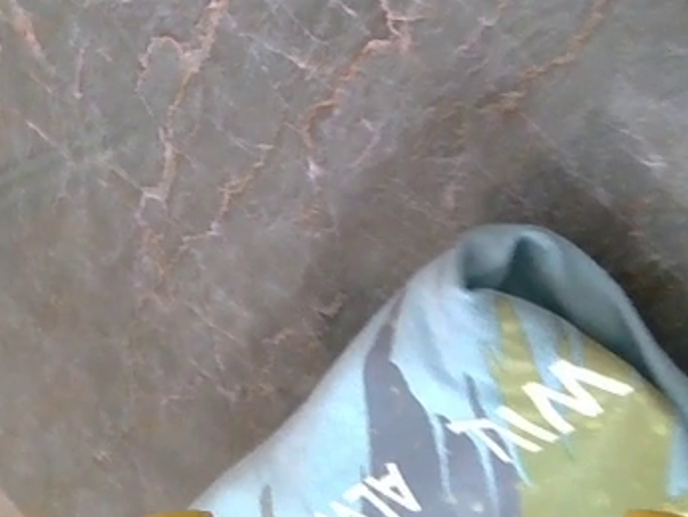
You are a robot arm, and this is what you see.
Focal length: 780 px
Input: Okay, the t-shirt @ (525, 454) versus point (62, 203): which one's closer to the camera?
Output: t-shirt @ (525, 454)
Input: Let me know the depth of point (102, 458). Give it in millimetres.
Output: 423
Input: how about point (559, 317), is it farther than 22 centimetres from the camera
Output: no
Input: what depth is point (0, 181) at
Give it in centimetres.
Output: 30.7
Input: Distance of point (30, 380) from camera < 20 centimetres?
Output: no
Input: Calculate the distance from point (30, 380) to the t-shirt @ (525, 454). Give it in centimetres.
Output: 34.8
